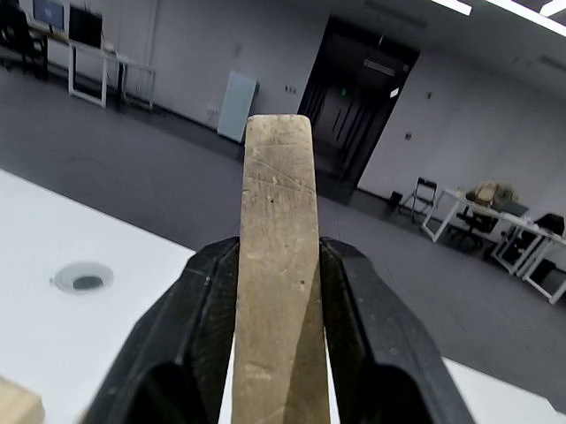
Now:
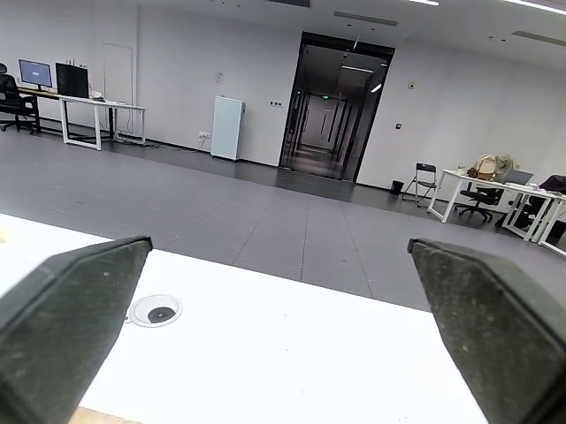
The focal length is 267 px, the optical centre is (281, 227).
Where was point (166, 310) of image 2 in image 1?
[95, 280]
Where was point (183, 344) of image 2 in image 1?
[99, 317]
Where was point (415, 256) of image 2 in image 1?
on the gripper
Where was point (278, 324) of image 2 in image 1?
hidden
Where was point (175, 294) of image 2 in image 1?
[111, 265]
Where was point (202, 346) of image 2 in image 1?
[118, 322]
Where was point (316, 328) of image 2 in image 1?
hidden
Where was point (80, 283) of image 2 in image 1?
on the gripper
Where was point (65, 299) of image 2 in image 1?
on the gripper
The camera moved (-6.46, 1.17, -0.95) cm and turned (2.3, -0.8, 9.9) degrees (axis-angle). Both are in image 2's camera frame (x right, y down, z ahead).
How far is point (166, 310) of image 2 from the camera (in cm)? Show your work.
In image 1: (95, 280)
Lens distortion: small
Corrected for the turn = (95, 280) rotated by (-2.3, 0.8, -9.9) degrees = (111, 322)
Disparity in x = 111 − 166 = -55 px
Pixels from centre = 111 − 281 = -170 px
Depth = (focal length × move right − pixels from centre × move ahead) ÷ disparity = (267 × (-6.46) − (-170) × (-0.95)) ÷ (-55) = (-1724.82 − 161.5) ÷ (-55) = -1886.32 ÷ (-55) = 34.3 cm
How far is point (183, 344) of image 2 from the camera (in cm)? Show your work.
In image 1: (99, 317)
Lens distortion: small
Corrected for the turn = (99, 317) rotated by (-2.3, 0.8, -9.9) degrees = (121, 358)
Disparity in x = 121 − 183 = -62 px
Pixels from centre = 121 − 281 = -160 px
Depth = (focal length × move right − pixels from centre × move ahead) ÷ disparity = (267 × (-6.46) − (-160) × (-0.95)) ÷ (-62) = (-1724.82 − 152) ÷ (-62) = -1876.82 ÷ (-62) = 30.3 cm
